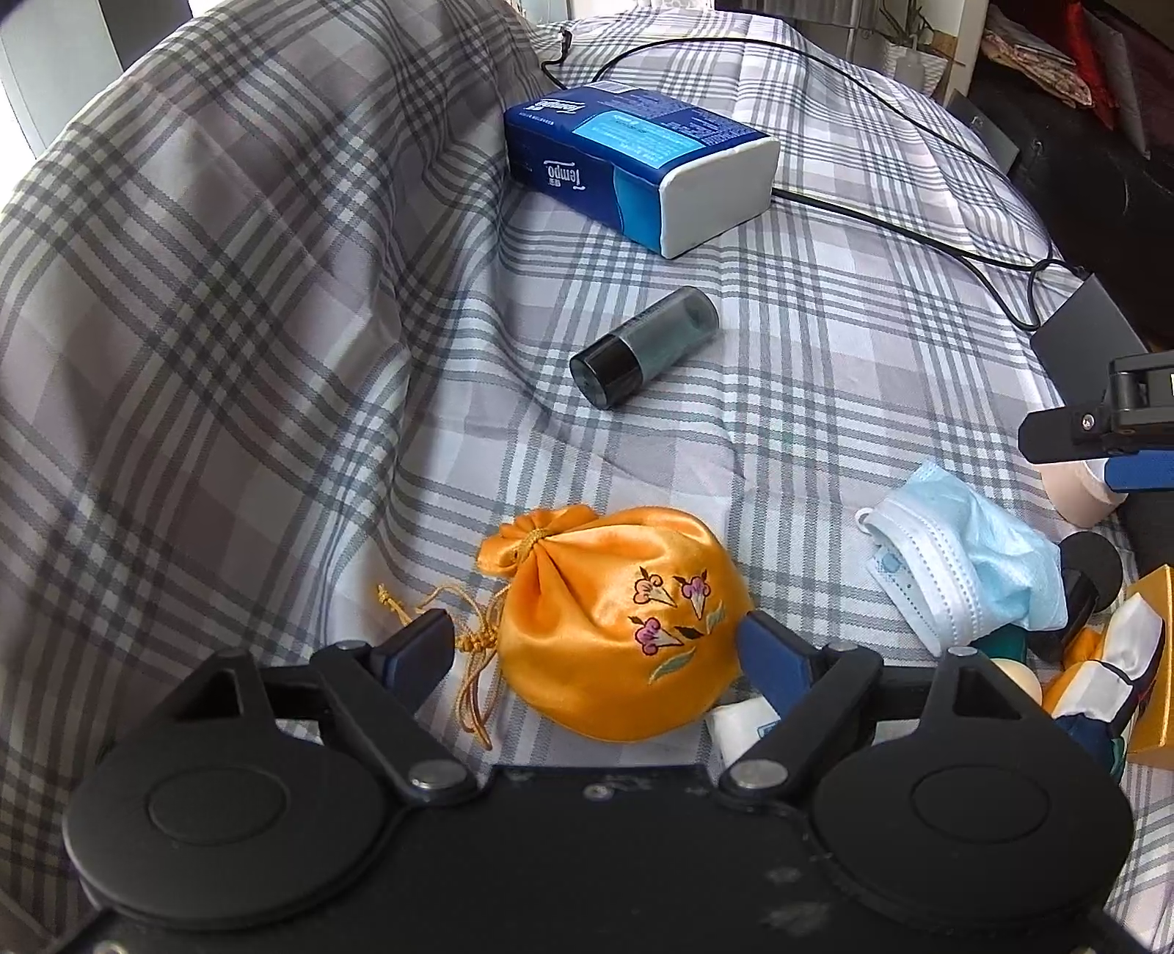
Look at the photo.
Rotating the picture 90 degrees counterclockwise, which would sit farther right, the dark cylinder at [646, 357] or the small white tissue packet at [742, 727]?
the small white tissue packet
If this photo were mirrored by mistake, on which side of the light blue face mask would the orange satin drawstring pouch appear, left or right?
right
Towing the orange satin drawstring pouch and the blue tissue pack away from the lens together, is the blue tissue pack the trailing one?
no
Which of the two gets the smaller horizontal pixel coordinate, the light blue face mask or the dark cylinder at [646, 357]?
the dark cylinder
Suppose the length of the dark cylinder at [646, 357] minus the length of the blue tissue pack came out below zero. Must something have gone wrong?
no
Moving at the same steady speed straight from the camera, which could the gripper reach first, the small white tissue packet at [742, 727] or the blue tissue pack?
the small white tissue packet
